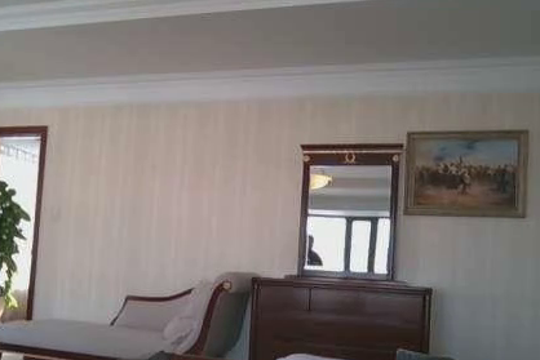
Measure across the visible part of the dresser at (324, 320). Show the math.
True size ≈ 112.9 cm
Edges: (251, 319), (429, 322)
Apparent size = √((429 − 251)² + (322 − 319)²) = 178 px
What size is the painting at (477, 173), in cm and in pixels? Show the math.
True size ≈ 77.3 cm
Edges: (407, 173), (525, 173)
Apparent size = 525 − 407 = 118 px
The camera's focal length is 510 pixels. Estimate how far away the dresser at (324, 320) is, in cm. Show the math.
Depth = focal length × true size / apparent size = 510 × 112.9 / 178 = 323.5 cm
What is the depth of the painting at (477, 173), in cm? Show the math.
Depth = focal length × true size / apparent size = 510 × 77.3 / 118 = 334.1 cm
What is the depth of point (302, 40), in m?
3.381
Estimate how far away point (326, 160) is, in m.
3.762
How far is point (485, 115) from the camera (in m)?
3.537
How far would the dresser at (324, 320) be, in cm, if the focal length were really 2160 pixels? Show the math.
Depth = focal length × true size / apparent size = 2160 × 112.9 / 178 = 1370.0 cm
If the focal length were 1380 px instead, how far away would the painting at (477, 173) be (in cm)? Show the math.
Depth = focal length × true size / apparent size = 1380 × 77.3 / 118 = 904.0 cm
